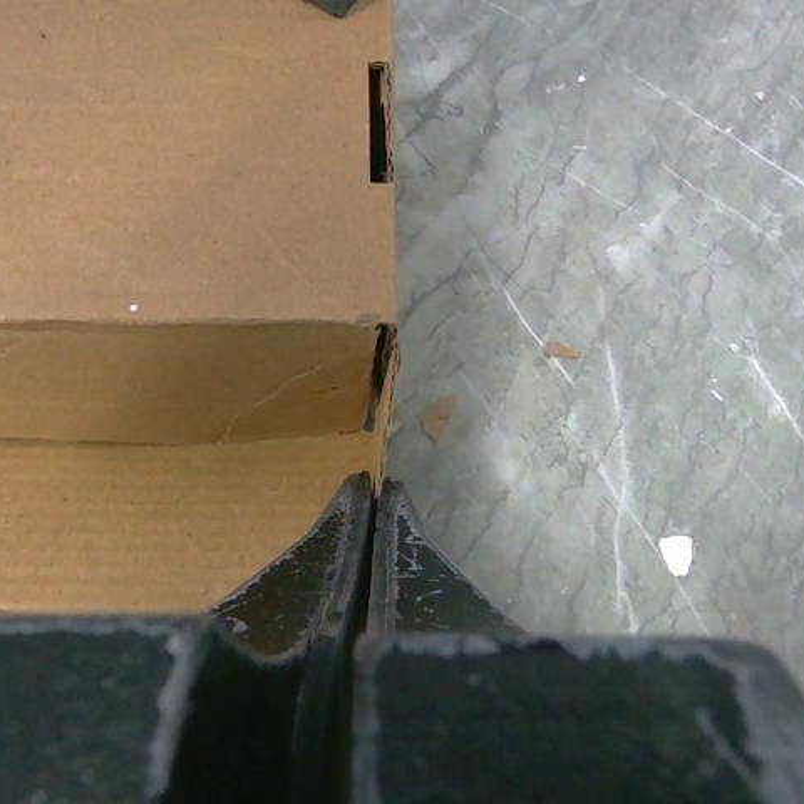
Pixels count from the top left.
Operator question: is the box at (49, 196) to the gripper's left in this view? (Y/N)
Y.
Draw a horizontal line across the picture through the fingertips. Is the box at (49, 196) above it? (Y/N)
Y.
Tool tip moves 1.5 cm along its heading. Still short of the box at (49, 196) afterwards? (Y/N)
Y.
